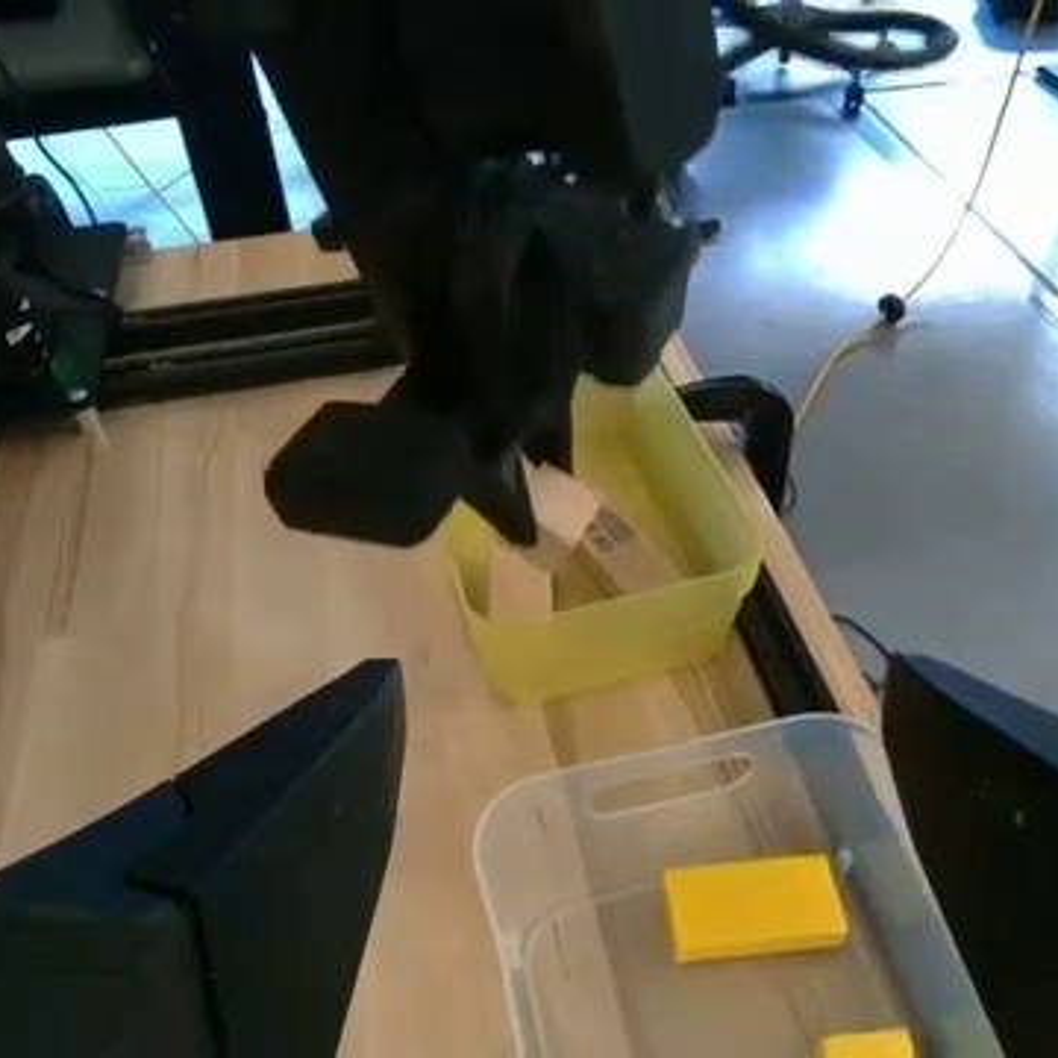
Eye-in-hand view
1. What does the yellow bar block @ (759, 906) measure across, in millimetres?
Around 30 mm, I'd say.
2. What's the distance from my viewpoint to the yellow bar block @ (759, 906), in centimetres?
Approximately 33.4 cm.
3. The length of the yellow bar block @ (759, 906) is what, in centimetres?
Maybe 5.9 cm.
